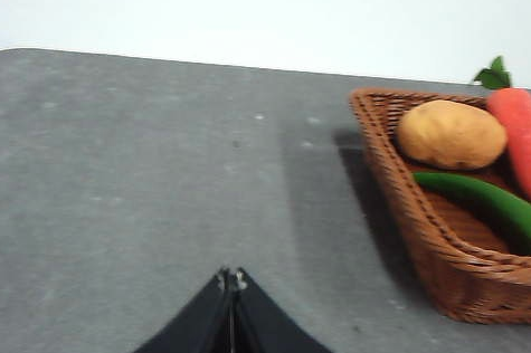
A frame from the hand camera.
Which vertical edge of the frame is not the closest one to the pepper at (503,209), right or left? Left.
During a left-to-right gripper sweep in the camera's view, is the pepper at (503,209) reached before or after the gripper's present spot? After.
